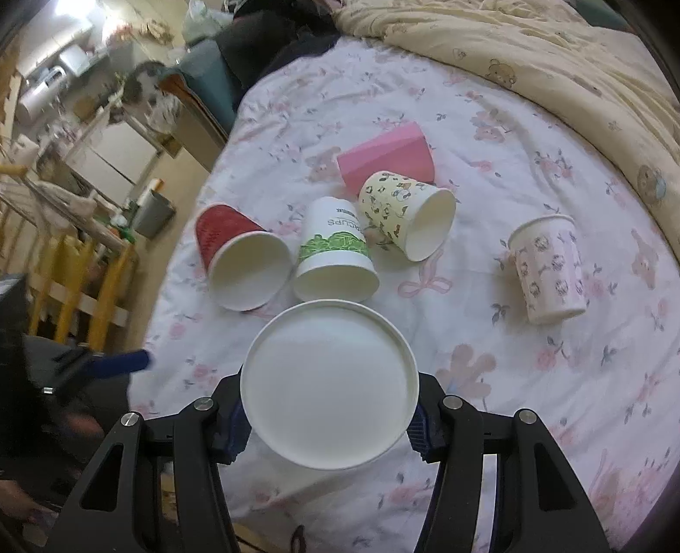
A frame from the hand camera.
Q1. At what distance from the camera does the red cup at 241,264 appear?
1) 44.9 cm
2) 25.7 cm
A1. 2

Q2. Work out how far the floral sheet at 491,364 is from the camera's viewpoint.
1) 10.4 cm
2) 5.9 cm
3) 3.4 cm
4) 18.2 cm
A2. 4

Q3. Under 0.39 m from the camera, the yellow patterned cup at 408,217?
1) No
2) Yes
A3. 2

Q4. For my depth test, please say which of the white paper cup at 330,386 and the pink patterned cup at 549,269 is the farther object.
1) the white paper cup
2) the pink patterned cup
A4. 2

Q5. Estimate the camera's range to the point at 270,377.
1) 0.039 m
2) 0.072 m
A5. 2

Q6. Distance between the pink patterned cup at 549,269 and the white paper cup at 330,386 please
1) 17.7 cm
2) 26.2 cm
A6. 1

